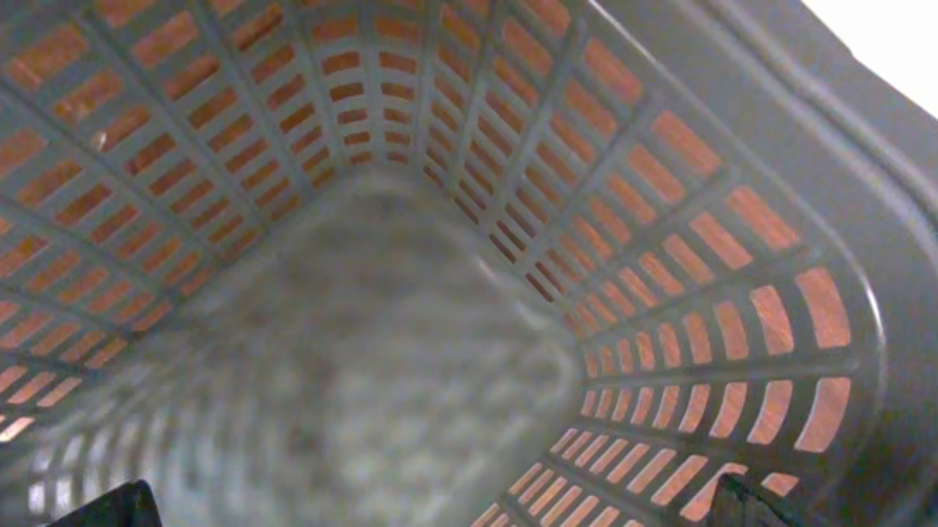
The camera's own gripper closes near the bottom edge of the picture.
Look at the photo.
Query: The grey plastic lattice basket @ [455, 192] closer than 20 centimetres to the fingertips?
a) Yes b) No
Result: b
